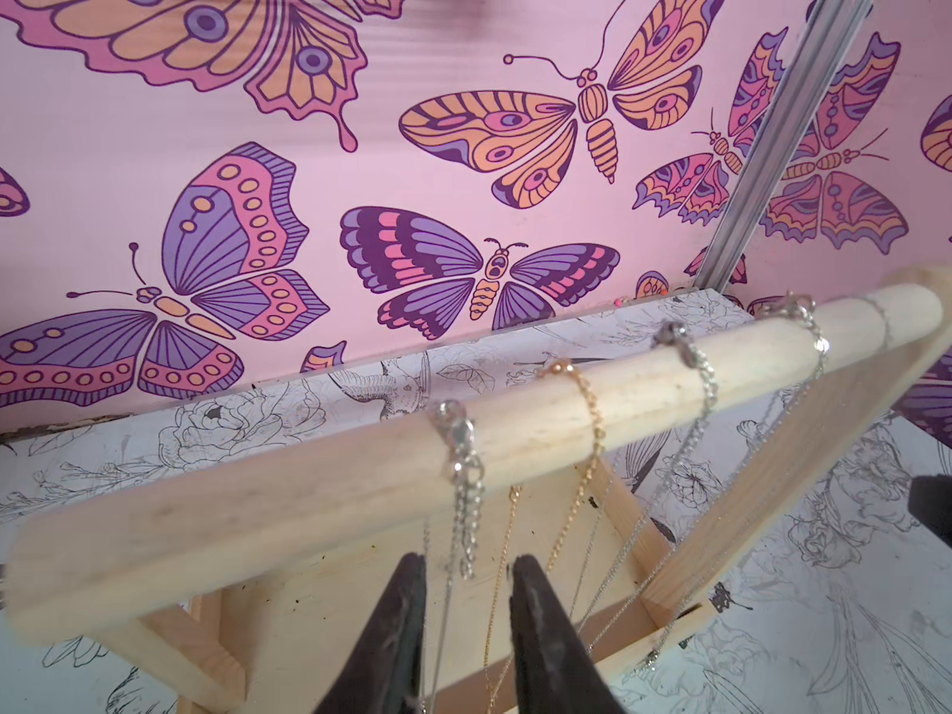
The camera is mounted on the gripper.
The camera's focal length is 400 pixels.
The end effector points straight at the jewelry display stand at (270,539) after shifting 0.036 meters left and 0.027 meters up.
By my estimate, the jewelry display stand is 0.072 meters from the camera.
